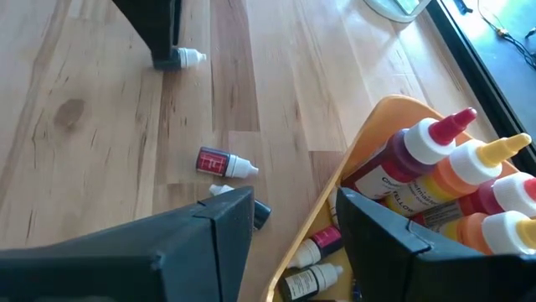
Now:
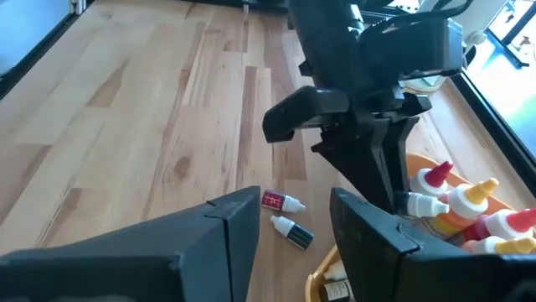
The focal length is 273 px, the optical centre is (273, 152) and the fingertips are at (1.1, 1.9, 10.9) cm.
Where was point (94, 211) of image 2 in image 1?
out of view
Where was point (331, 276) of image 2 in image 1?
[294, 264]
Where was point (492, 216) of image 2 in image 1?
[502, 182]
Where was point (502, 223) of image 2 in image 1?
[519, 191]
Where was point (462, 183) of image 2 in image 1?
[468, 138]
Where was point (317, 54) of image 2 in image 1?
out of view
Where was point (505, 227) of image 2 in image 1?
[522, 196]
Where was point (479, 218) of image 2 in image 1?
[486, 183]
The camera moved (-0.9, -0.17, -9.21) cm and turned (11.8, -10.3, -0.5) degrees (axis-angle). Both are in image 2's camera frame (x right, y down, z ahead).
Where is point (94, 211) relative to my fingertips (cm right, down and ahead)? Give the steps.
Same point in image 1: out of view, so can't triangulate
Estimated depth ≈ 27.9 cm
Right of the camera ≈ -18.6 cm
Down from the camera ≈ 6.2 cm
Offset = (right, down, depth) - fingertips = (-18.6, 6.2, 27.9) - (1.1, 1.9, 10.9) = (-19.7, 4.3, 17.0) cm
Is that point where the fingertips would close? no
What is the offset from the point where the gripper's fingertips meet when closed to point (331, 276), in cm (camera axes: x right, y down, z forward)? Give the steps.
Same point in image 1: (294, 264)
Lens distortion: small
Corrected for the turn = (294, 264) rotated by (-11.8, 10.3, 0.5) degrees = (349, 343)
Shift in y = 343 - 276 = 67 px
Pixels from centre = 343 - 152 = 191 px
Depth = (focal length * move down - pixels from centre * move ahead) / shift = (273 * (-0.17) - 191 * (-9.21)) / 67 = (-46.41 - (-1759.11)) / 67 = 1712.7 / 67 = 25.6 cm
Right of the camera = (x - centre x) * depth / focal length = (331 - 273) * 25.6 / 273 = 5.4 cm
Down from the camera = (y - centre y) * depth / focal length = (276 - 152) * 25.6 / 273 = 11.6 cm
Offset = (right, down, depth) - fingertips = (5.4, 11.6, 25.6) - (1.1, 1.9, 10.9) = (4.3, 9.7, 14.7) cm
Is that point where the fingertips would close? no
